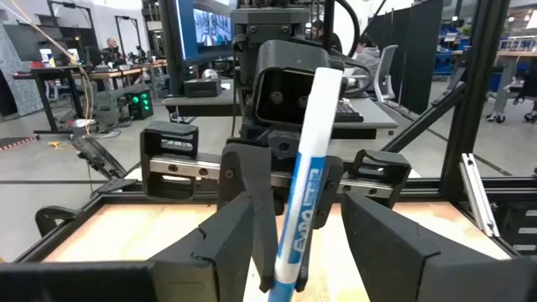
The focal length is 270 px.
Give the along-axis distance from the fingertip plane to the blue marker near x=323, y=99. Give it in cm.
1.4
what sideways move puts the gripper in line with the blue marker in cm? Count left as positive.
-1.1
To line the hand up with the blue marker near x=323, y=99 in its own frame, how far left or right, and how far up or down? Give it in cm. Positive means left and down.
-1.1, -3.9
